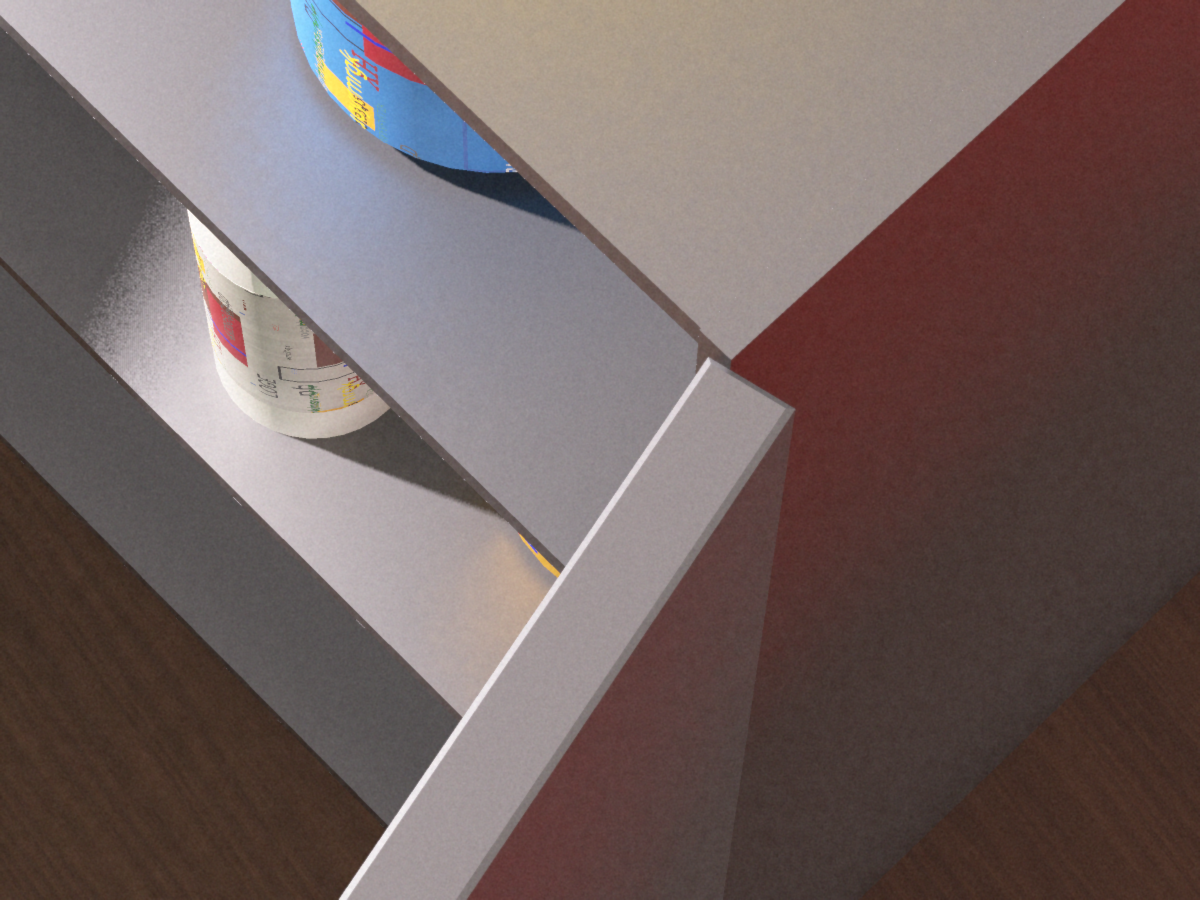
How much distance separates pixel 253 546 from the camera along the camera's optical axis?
1.099 m

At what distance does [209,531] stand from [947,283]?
1.445 feet

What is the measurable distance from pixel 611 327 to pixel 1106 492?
6.75 inches

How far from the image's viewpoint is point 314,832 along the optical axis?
108.1cm

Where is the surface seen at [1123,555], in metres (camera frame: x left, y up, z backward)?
(-0.114, -0.023, -1.002)

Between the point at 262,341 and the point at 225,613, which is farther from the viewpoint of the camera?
the point at 225,613

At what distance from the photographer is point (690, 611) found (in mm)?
637

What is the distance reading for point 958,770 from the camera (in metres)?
1.048

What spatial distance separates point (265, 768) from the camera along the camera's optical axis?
108.7 centimetres

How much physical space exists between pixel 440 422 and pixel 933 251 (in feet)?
0.467

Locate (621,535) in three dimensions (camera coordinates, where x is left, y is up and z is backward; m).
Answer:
(-0.003, -0.011, -0.615)

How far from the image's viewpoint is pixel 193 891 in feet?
3.530

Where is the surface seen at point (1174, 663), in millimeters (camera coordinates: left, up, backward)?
(-138, -51, -1099)

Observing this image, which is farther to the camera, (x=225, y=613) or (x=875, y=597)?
(x=225, y=613)

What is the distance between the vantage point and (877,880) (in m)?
1.078

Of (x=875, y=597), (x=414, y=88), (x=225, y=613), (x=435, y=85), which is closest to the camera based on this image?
(x=435, y=85)

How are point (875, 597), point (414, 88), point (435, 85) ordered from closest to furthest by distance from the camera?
point (435, 85), point (414, 88), point (875, 597)

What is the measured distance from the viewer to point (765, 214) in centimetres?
63.2

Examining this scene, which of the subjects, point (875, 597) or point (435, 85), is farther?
point (875, 597)

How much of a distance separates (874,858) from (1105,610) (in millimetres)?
78

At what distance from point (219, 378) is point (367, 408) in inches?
1.33

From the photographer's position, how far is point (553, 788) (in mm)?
613

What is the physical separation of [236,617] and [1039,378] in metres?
0.347
